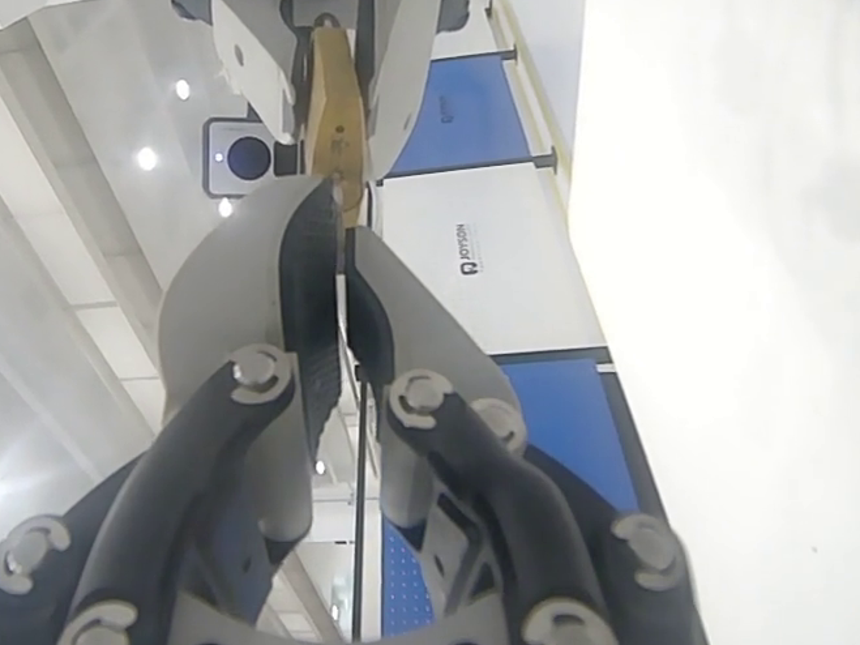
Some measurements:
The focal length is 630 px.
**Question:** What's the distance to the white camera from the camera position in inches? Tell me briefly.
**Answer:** Depth: 10.3 inches.

